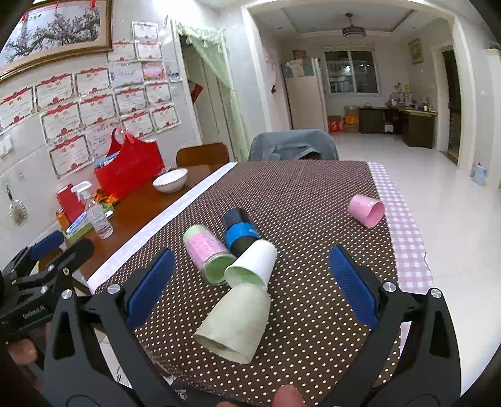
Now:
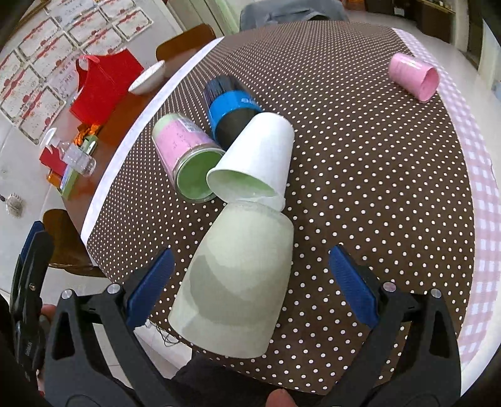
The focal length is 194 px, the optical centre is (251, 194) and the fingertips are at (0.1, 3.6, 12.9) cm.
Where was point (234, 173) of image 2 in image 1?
[241, 269]
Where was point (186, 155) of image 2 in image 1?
[213, 256]
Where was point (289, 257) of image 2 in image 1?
[266, 318]
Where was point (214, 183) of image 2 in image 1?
[228, 275]
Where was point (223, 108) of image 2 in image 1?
[237, 233]
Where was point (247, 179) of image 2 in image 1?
[248, 275]
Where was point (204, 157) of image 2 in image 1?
[224, 259]
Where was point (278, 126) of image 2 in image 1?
[268, 249]
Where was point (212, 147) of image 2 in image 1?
[228, 254]
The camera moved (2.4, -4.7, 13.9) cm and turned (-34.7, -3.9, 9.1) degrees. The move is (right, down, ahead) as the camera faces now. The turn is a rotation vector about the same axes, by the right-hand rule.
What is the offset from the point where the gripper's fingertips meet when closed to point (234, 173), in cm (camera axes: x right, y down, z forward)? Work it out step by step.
Same point in image 1: (241, 269)
Lens distortion: too large to triangulate
Depth by eye ≈ 18.4 cm
Right of the camera = (x − centre x) × depth ÷ focal length = (234 − 251) × 18.4 ÷ 194 = -1.6 cm
Down from the camera = (y − centre y) × depth ÷ focal length = (173 − 194) × 18.4 ÷ 194 = -2.0 cm
From the fingertips = (right, down, depth) − fingertips = (-1.6, -2.0, 18.4) − (0.1, 3.6, 12.9) = (-1.7, -5.6, 5.5) cm
Between the fingers? no
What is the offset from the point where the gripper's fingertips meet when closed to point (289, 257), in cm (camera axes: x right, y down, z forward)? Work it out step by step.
Same point in image 1: (266, 318)
Lens distortion: too large to triangulate
Depth by eye ≈ 13.4 cm
Right of the camera ≈ 2.7 cm
Down from the camera ≈ 4.6 cm
From the fingertips = (right, down, depth) − fingertips = (2.7, 4.6, 13.4) − (0.1, 3.6, 12.9) = (2.6, 1.0, 0.5) cm
Between the fingers? maybe
